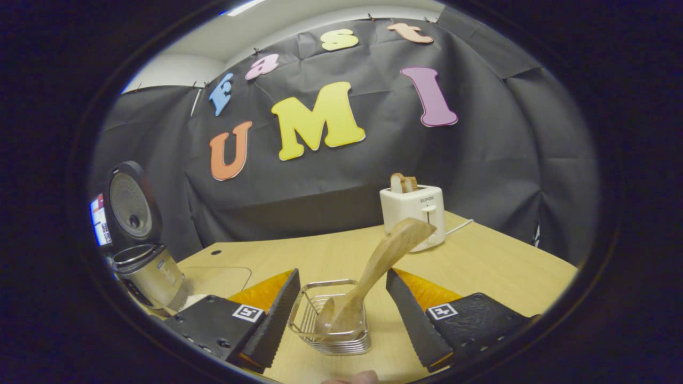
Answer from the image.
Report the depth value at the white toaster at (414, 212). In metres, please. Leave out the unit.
0.381
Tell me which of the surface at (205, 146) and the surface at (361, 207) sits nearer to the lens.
surface at (361, 207)
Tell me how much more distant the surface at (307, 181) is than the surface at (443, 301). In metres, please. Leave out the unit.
0.559
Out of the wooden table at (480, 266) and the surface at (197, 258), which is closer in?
wooden table at (480, 266)
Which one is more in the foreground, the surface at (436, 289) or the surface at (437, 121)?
surface at (436, 289)
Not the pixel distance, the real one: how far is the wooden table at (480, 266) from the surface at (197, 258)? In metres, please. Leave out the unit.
1.004
